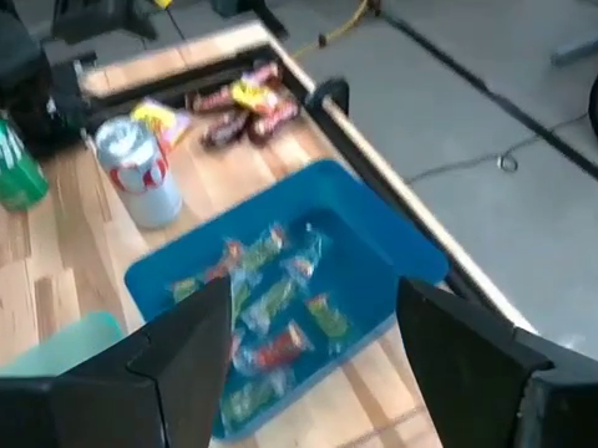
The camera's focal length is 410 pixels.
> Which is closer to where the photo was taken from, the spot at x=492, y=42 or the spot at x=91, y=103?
The spot at x=91, y=103
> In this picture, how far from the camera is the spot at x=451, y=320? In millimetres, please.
79 millimeters
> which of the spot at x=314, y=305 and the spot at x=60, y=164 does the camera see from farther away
The spot at x=60, y=164
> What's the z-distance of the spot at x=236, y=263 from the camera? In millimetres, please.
429 millimeters
